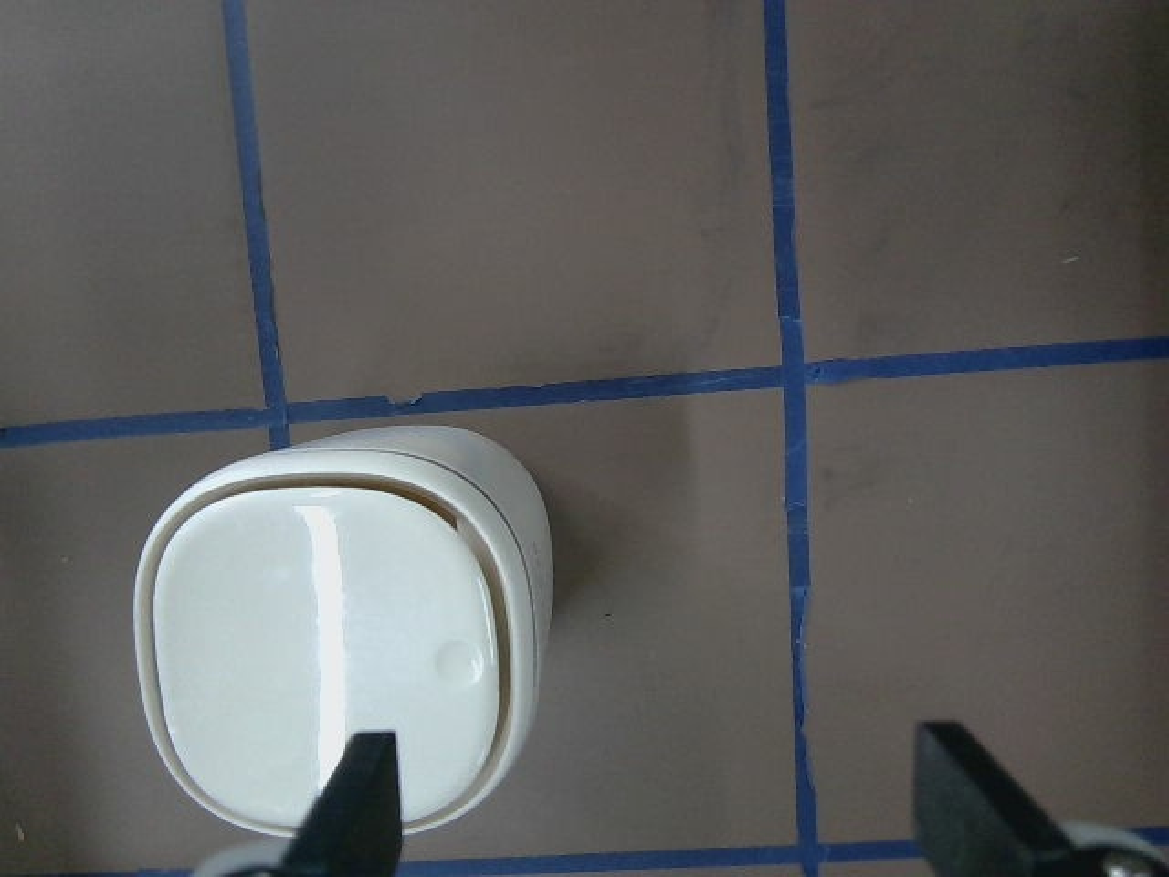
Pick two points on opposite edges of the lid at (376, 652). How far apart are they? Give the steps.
Actual size ≈ 10.9 cm
Opposite edges: (158, 665), (495, 646)
Size in pixels = √((495 - 158)² + (665 - 646)²) = 338 px
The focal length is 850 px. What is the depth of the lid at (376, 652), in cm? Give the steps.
Distance = focal length · actual size / size in pixels = 850 · 10.9 / 338 = 27.4 cm
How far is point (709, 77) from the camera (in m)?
0.37
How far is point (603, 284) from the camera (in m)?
0.38
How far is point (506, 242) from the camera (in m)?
0.38
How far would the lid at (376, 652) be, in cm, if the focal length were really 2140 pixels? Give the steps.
Distance = focal length · actual size / size in pixels = 2140 · 10.9 / 338 = 69.0 cm
